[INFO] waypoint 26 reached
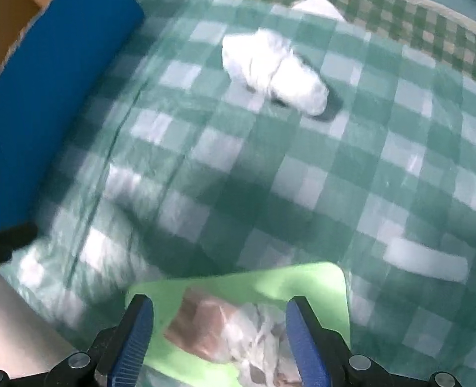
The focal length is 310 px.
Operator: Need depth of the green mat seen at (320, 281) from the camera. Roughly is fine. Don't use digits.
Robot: twenty-one centimetres
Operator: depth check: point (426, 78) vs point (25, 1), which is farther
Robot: point (25, 1)
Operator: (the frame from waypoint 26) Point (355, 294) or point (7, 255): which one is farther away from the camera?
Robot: point (355, 294)
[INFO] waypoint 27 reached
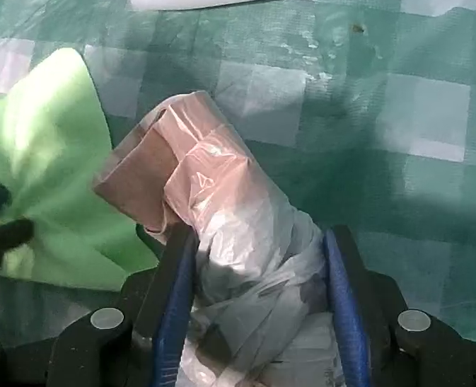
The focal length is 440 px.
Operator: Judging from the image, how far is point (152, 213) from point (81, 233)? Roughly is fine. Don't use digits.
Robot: eight centimetres
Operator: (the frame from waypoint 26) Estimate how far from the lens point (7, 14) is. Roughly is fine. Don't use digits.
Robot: thirty centimetres
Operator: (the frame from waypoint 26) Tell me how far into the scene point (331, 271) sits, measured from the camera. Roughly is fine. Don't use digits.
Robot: twenty-one centimetres
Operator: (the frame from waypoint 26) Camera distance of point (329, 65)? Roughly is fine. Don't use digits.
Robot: twenty-five centimetres
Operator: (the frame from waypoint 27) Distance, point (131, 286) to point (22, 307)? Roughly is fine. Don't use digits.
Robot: fifteen centimetres
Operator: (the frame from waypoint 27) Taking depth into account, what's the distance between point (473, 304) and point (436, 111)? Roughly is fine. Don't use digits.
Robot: eight centimetres
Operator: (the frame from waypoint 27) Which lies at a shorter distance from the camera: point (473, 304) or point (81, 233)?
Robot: point (473, 304)
